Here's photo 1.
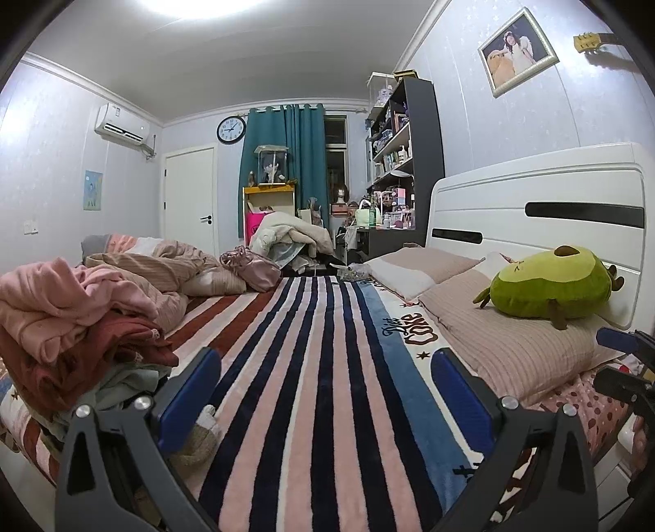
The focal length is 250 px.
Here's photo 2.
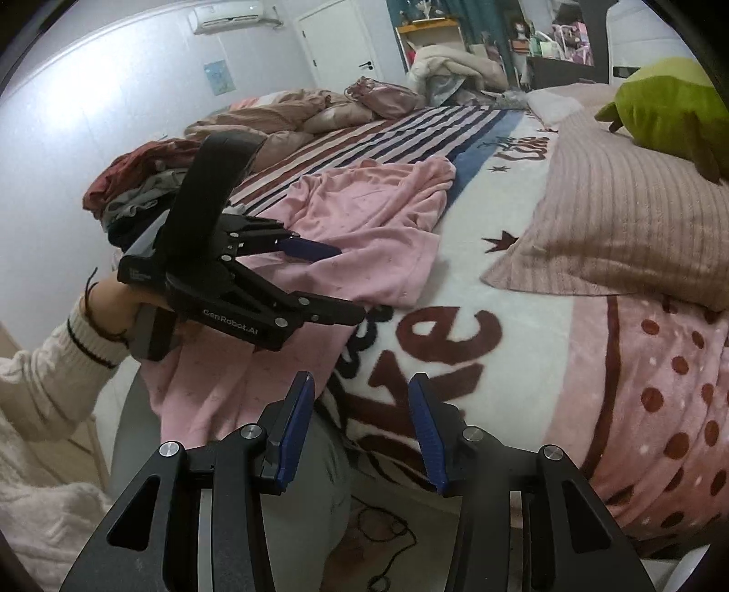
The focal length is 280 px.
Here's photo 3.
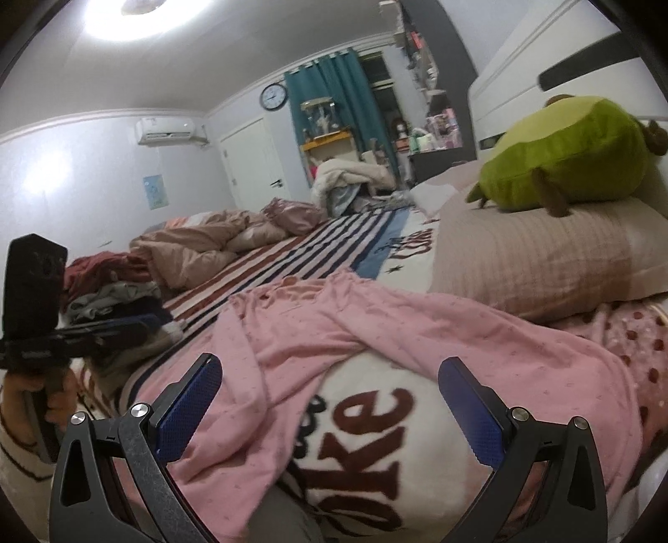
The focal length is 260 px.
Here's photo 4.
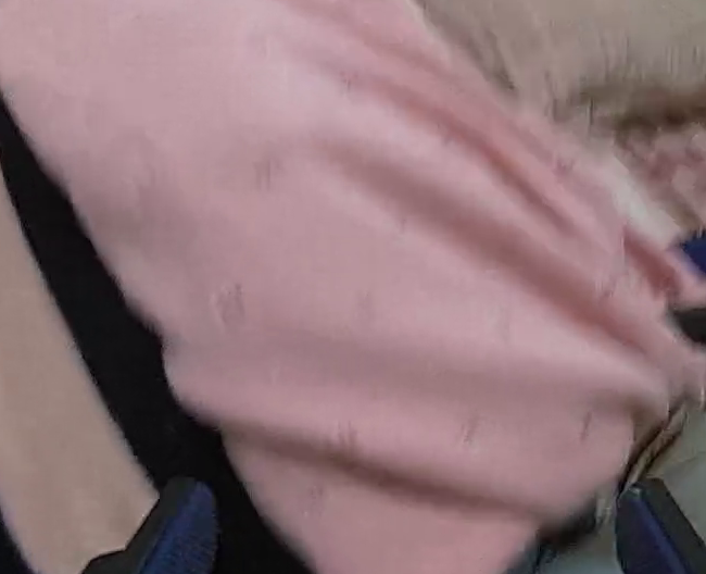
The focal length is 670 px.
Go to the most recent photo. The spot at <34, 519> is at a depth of 0.112 meters.
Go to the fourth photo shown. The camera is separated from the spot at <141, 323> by 0.148 meters.
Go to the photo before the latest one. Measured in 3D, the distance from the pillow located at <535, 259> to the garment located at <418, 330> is 0.152 meters.
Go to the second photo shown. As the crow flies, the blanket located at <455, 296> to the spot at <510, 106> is 1.149 meters.
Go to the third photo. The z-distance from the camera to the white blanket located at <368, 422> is 0.200 meters.
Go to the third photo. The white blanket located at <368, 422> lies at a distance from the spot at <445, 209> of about 0.651 meters.
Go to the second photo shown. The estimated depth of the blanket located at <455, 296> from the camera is 0.213 meters.
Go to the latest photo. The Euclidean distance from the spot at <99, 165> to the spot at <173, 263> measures 0.033 meters.
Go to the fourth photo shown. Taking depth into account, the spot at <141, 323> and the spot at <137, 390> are 0.017 meters apart.
